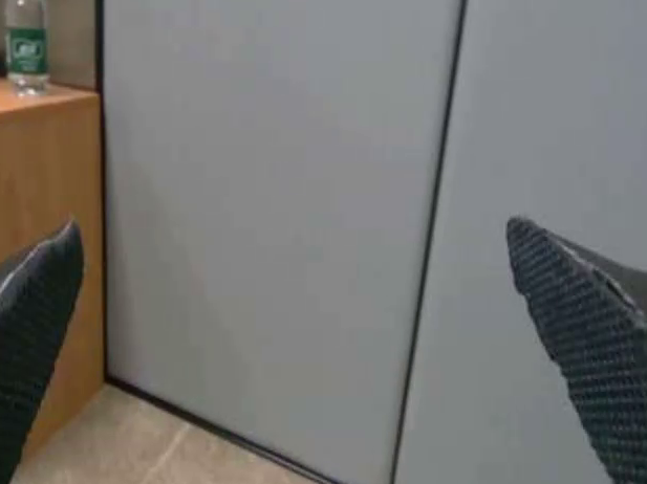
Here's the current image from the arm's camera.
Side to side, the width of the green label is about 55 mm.
